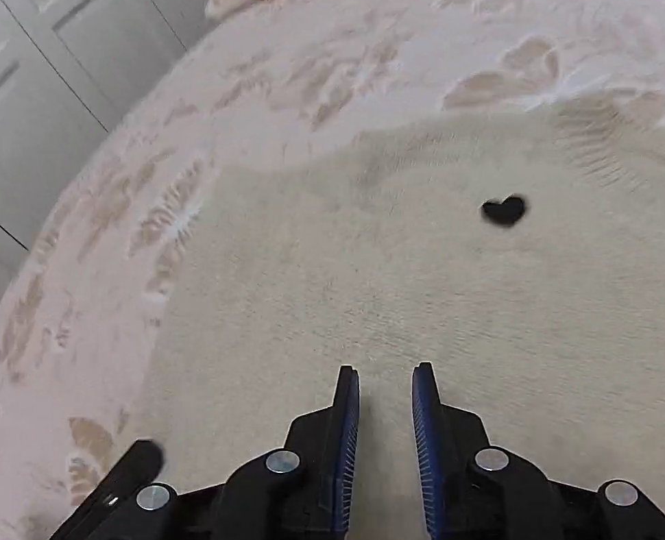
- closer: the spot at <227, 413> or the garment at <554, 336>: The garment at <554, 336>.
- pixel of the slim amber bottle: Slim amber bottle not found.
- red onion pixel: Not in this picture.
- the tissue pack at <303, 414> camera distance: No tissue pack in view.
